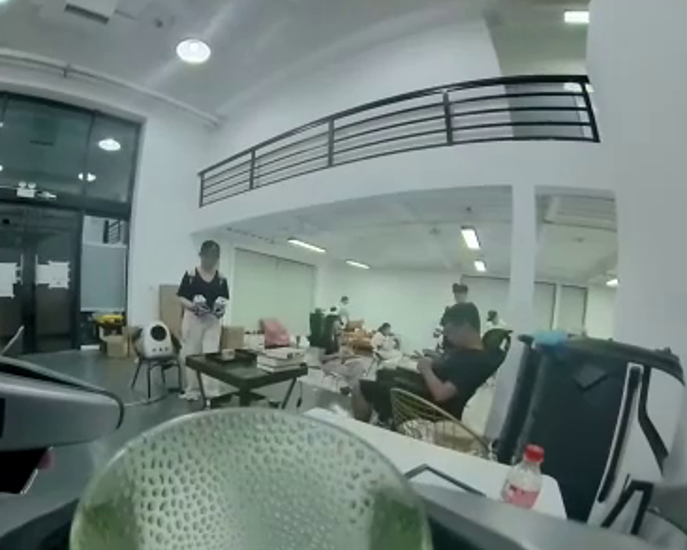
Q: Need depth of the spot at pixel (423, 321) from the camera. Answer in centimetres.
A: 657.3 cm.
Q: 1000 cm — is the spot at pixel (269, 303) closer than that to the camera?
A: Yes.
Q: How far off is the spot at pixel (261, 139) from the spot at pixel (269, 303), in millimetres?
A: 3876 mm.
